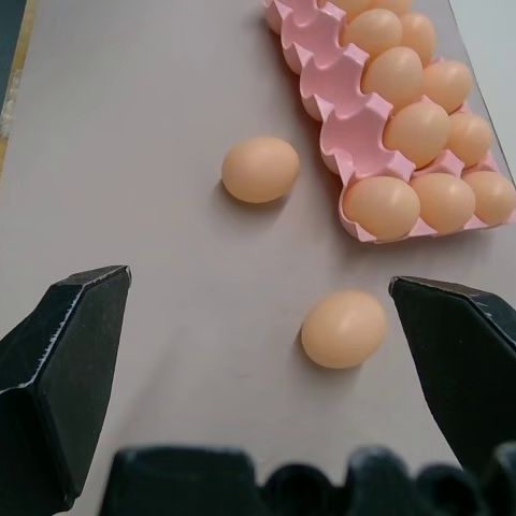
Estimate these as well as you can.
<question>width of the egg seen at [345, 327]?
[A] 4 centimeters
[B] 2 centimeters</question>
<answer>A</answer>
